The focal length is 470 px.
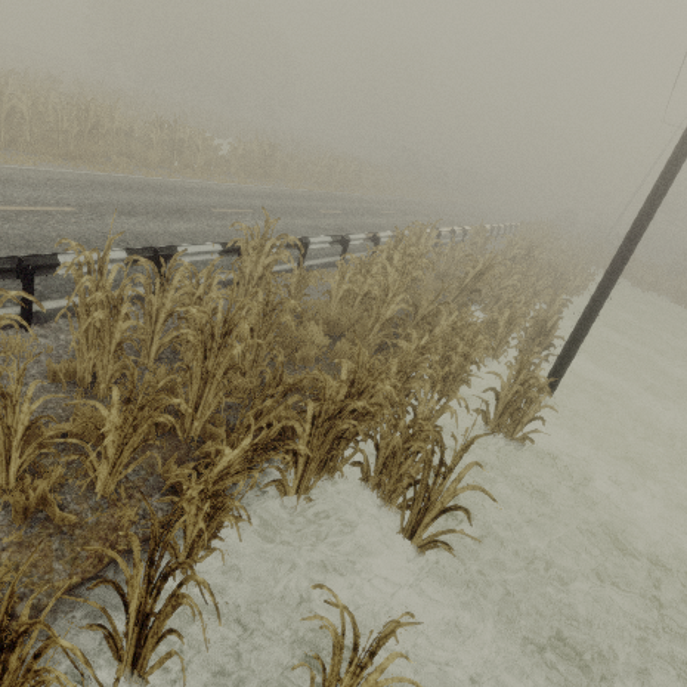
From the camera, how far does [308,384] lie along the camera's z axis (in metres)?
6.89

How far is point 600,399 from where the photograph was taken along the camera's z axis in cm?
1211

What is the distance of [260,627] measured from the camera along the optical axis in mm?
4312

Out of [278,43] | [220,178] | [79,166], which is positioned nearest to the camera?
[79,166]

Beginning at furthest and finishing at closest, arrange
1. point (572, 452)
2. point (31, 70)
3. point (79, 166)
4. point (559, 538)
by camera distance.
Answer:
1. point (31, 70)
2. point (79, 166)
3. point (572, 452)
4. point (559, 538)

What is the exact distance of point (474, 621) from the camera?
5038mm

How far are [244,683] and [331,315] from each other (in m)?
5.79

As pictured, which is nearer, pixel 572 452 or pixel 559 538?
pixel 559 538

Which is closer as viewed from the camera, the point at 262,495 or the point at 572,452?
the point at 262,495

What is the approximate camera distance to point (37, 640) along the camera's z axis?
139 inches

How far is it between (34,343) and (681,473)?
460 inches

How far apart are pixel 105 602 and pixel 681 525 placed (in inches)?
337

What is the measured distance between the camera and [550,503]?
23.9 feet

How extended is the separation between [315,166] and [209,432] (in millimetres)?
24596

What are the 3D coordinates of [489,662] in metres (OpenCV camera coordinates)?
(1.41, 3.05, 4.68)

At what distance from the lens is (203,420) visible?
5.24m

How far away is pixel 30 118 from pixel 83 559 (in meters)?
16.0

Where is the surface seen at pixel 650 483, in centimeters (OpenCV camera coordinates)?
(575, 260, 885)

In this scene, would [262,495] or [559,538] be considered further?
[559,538]
